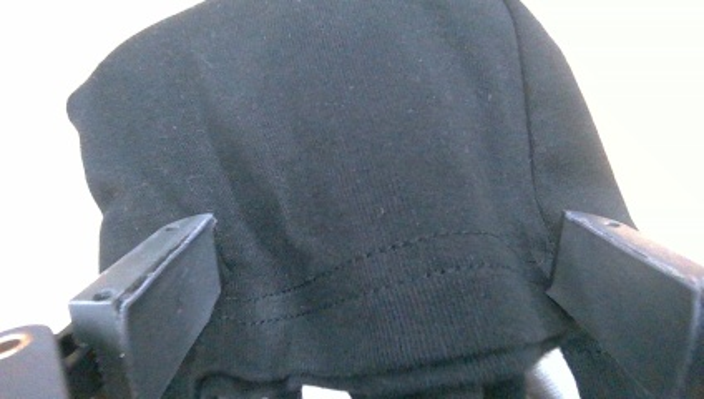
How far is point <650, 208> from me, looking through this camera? 12.8 cm
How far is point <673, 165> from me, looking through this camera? 13.5 cm
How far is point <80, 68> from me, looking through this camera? 12.9 cm
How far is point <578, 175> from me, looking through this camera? 9.6 cm
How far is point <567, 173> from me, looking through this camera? 9.6 cm
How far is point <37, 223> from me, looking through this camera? 10.9 cm
